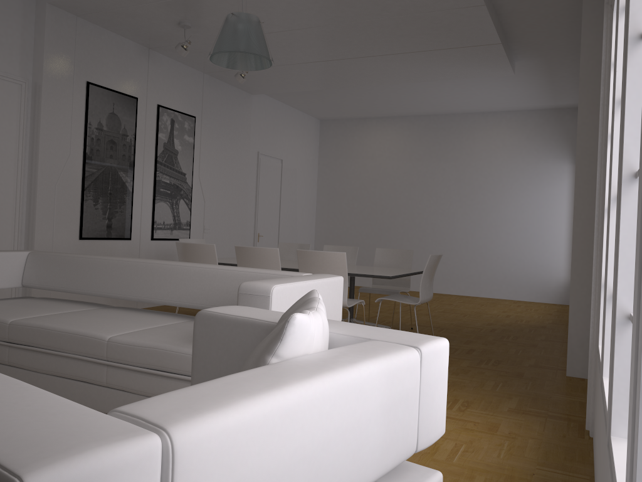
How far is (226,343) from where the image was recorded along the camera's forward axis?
1.64m

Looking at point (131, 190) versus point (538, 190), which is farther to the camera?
point (538, 190)

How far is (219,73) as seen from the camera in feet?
26.6

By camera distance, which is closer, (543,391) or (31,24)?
(543,391)

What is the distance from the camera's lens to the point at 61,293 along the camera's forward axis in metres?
6.05

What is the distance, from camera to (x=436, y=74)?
7638mm

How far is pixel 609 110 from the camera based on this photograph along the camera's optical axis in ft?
10.1

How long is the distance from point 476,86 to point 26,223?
21.9 feet

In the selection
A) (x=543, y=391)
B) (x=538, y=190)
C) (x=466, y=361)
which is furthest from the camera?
(x=538, y=190)

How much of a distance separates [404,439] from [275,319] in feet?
1.70

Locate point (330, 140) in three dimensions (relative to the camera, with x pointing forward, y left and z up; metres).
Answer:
(11.92, -0.19, 1.91)

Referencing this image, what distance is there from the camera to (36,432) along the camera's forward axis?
0.66 metres

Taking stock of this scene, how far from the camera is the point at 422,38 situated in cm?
628

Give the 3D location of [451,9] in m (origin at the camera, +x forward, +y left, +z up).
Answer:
(5.43, -1.27, 2.15)

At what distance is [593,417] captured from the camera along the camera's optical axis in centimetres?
315

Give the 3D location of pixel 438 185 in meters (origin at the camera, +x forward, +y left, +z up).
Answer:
(10.88, -2.30, 0.86)

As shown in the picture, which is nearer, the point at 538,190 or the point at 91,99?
the point at 91,99

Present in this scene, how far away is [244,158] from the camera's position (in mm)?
9145

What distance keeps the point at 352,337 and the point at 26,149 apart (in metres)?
5.51

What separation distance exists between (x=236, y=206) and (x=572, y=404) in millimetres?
6266

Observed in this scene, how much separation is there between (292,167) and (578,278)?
715 centimetres

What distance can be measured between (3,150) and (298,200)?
249 inches

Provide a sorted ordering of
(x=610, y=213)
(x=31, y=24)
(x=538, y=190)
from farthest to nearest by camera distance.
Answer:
(x=538, y=190)
(x=31, y=24)
(x=610, y=213)
